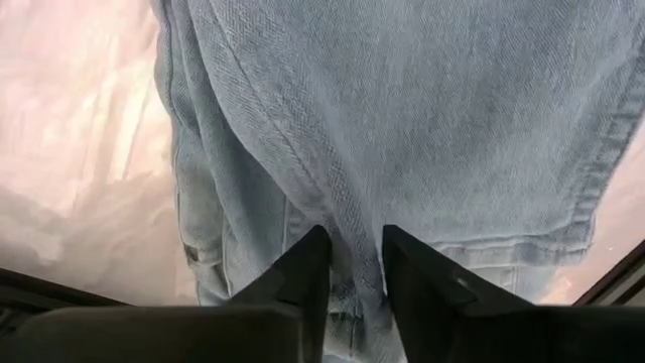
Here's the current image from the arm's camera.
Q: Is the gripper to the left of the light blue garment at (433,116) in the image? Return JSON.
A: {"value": true}
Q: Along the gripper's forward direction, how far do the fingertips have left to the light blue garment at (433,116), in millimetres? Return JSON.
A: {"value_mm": 67}
